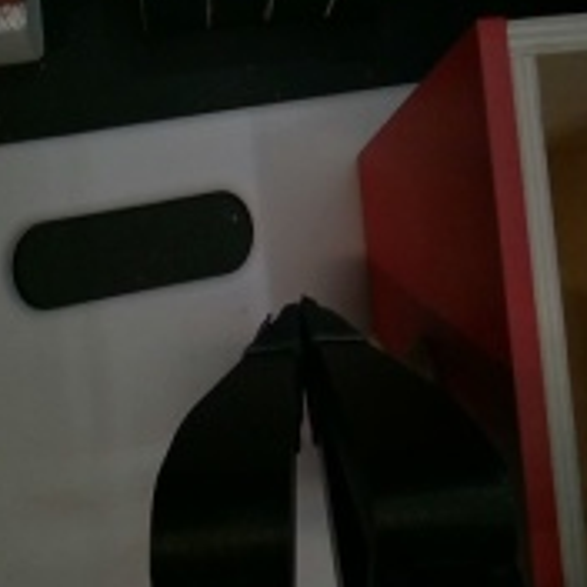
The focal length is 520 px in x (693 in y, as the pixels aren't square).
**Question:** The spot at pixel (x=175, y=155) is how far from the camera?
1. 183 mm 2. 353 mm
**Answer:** 1

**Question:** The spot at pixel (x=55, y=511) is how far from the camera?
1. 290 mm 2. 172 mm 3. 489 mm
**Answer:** 2

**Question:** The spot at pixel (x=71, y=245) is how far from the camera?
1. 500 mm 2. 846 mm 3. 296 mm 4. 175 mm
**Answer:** 4

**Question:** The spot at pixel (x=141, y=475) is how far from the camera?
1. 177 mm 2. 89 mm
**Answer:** 1

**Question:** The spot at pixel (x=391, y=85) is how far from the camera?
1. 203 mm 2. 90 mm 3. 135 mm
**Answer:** 1

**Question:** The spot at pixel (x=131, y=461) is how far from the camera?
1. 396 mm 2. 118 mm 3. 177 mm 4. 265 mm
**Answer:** 3

